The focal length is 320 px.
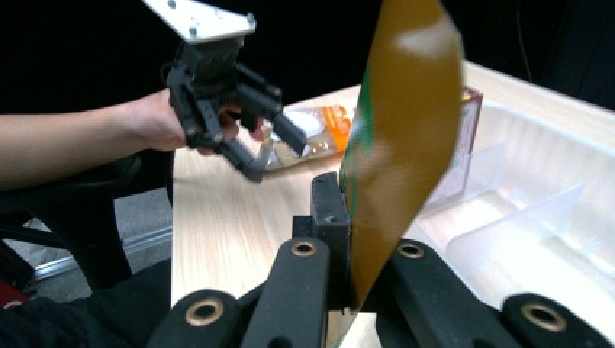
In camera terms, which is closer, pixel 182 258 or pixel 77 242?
pixel 182 258

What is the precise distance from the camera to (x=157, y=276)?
1.328 feet

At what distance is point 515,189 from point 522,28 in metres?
1.289

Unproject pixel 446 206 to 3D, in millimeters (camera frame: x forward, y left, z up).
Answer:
(335, -149, -33)

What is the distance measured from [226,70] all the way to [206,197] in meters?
0.188

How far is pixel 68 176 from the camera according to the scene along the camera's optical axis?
0.413m

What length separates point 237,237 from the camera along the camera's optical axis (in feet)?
1.165

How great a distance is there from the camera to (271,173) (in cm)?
43.8

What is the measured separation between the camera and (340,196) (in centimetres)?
9.2

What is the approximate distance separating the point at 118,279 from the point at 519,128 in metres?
0.627

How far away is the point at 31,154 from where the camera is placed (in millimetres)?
372

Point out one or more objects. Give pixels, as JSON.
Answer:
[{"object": "bag", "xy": [398, 131]}]

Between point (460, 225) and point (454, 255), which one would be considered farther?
point (460, 225)

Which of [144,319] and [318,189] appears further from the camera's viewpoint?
[144,319]

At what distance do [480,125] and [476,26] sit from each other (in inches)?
50.42

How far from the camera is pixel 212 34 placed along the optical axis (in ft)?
0.820

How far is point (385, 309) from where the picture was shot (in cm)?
7.4

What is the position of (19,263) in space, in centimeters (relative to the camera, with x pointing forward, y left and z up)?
(128.4, 117.7, -36.1)
